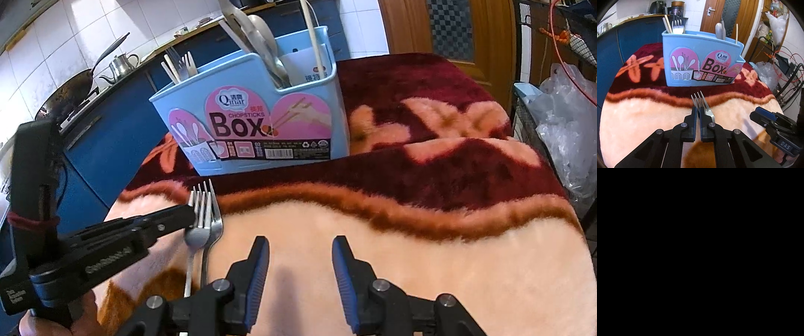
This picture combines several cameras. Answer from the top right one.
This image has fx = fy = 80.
For this image, determine the depth of the spot at column 763, row 92. Give it in mm. Answer in a sentence.
=> The camera is separated from the spot at column 763, row 92 by 216 millimeters.
What's the distance to the spot at column 685, row 48 from the camera position? Give it in mm. Answer in a sentence.
=> From the viewpoint of this photo, the spot at column 685, row 48 is 114 millimeters away.
delta depth the spot at column 640, row 80 vs the blue box at column 700, row 62? Give it in mm. Answer in a sentence.
=> From the camera, the spot at column 640, row 80 is more distant than the blue box at column 700, row 62 by 25 millimeters.
Quick one: depth of the spot at column 704, row 85? Give it in mm. Answer in a sentence.
=> The spot at column 704, row 85 is at a depth of 185 millimeters.
